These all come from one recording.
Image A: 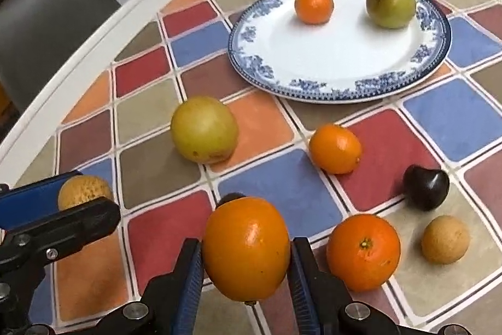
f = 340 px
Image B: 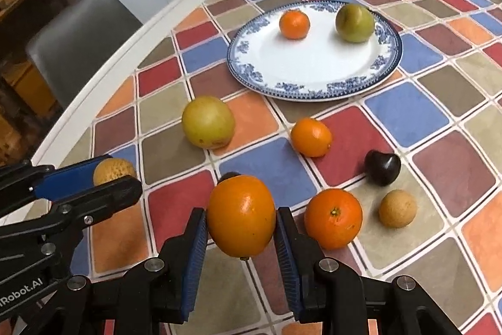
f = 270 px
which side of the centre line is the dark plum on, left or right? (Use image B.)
right
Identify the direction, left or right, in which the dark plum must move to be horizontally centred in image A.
left
